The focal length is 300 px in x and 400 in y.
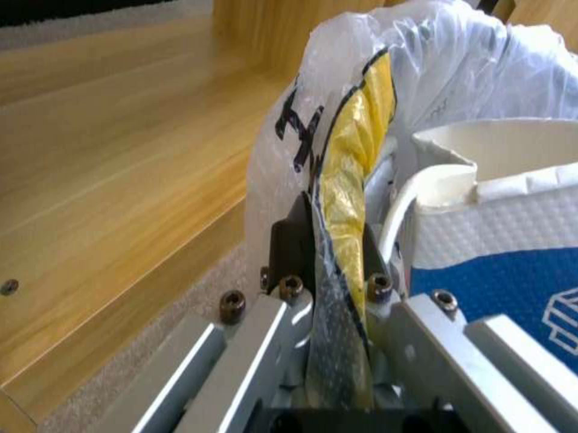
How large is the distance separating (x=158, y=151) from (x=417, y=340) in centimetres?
43.2

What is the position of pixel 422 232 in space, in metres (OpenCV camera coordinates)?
(0.065, 0.006, 0.143)

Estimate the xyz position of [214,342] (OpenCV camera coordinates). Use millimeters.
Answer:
(-21, 27, 83)

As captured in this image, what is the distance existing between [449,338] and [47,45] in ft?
2.168

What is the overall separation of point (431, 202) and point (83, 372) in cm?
36.4

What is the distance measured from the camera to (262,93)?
1.944ft

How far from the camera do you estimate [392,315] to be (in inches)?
3.58

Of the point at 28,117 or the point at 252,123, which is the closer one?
the point at 28,117

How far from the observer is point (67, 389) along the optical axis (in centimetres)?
30.8

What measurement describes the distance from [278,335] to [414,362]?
0.039 meters

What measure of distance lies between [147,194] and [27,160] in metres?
0.147

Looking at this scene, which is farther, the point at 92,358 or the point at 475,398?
the point at 92,358

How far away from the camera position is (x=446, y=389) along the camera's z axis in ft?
0.231

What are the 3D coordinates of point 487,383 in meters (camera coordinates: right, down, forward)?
(0.043, 0.027, 0.063)

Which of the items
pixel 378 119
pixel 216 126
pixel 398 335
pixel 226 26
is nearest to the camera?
pixel 398 335

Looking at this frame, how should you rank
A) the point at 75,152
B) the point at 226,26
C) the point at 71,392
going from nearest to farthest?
1. the point at 71,392
2. the point at 75,152
3. the point at 226,26

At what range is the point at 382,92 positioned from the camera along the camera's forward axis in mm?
133

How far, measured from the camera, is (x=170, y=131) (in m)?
0.464

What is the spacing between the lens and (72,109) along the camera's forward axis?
43.2 centimetres

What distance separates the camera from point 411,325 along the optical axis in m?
0.083

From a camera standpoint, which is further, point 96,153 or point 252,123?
point 252,123

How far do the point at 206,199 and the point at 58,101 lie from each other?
0.253 m

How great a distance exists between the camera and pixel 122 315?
327mm
